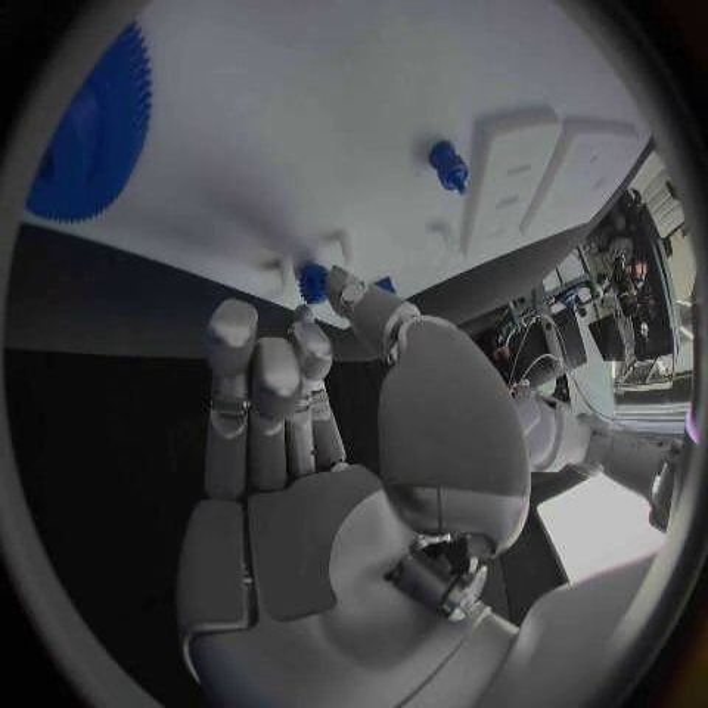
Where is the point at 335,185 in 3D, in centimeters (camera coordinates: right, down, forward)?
(-0.7, -6.7, 8.6)

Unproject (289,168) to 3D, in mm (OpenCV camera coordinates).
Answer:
(-26, -65, 71)

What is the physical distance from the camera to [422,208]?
11.3cm

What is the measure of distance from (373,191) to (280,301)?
0.112 meters

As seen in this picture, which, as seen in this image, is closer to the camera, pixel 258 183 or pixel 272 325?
pixel 258 183

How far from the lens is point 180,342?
0.177m

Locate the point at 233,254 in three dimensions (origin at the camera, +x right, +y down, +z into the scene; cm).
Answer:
(-7.0, -4.8, 10.3)

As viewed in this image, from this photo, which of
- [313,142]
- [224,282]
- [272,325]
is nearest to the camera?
[313,142]

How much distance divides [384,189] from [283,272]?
7.5 centimetres

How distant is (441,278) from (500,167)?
5.89 inches

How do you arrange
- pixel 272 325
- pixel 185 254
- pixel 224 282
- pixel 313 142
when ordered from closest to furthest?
pixel 313 142 < pixel 185 254 < pixel 224 282 < pixel 272 325

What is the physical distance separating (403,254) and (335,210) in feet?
0.259

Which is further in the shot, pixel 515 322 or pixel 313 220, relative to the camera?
pixel 515 322

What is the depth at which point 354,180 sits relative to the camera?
8.5 centimetres

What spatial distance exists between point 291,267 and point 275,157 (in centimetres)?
7.4

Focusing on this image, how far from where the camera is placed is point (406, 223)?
0.124 meters

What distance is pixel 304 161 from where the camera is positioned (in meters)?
0.070

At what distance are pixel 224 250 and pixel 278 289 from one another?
5.8 cm

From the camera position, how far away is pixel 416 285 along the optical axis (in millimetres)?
224

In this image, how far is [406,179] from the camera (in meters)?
0.090

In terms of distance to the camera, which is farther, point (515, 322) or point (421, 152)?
point (515, 322)

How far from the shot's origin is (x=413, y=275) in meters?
0.198

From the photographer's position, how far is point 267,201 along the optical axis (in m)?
0.082
